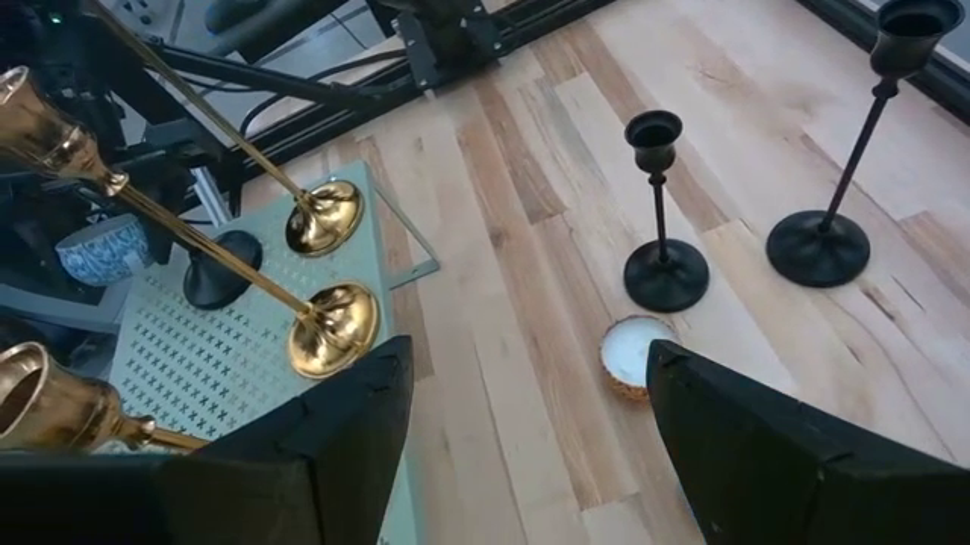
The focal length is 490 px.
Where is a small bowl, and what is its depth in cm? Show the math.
Pixel: (102, 252)
Endpoints: (93, 224), (116, 280)
Span in the image = sqrt((116 - 93)^2 + (280 - 224)^2) = 61 px
True span ≈ 4.8 cm
Distance = focal length * true span / span in the image = 490 * 4.8 / 61 = 38.6 cm
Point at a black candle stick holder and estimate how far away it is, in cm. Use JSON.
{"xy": [816, 239], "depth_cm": 37.5}
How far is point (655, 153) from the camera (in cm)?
28.8
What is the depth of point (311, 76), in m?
0.790
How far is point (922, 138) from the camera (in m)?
0.401
